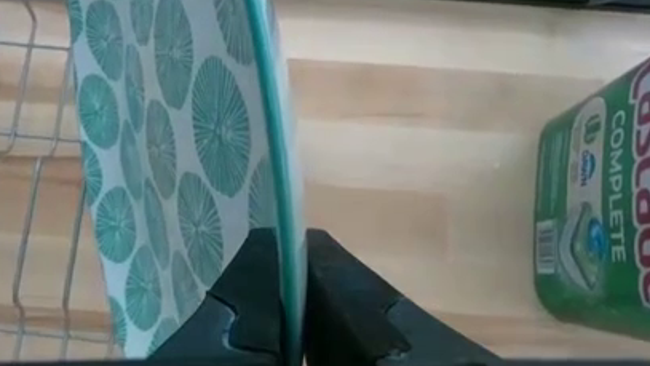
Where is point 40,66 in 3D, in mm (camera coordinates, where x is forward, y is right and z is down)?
(331, -195, -80)

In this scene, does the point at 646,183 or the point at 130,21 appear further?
the point at 646,183

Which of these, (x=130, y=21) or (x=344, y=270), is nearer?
(x=344, y=270)

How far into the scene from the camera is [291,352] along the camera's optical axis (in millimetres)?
79

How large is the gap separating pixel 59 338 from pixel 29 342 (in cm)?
1.9

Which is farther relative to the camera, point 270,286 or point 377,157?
point 377,157

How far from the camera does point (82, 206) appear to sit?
31.6cm

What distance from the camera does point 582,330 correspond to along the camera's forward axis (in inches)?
13.73

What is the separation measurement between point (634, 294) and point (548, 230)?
8.3cm

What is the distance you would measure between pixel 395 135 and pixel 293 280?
0.283 meters

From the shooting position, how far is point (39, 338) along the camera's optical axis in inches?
11.87

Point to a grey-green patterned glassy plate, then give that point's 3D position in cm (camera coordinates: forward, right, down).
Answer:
(168, 104), at (13.8, -4.3, -2.2)

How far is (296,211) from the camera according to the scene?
0.270 feet

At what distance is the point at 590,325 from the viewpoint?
324mm

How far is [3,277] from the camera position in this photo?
0.304 meters

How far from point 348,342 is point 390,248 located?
0.276 m

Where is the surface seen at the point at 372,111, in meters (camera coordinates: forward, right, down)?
(0.357, 0.031, -0.049)

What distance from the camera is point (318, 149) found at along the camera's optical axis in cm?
34.7
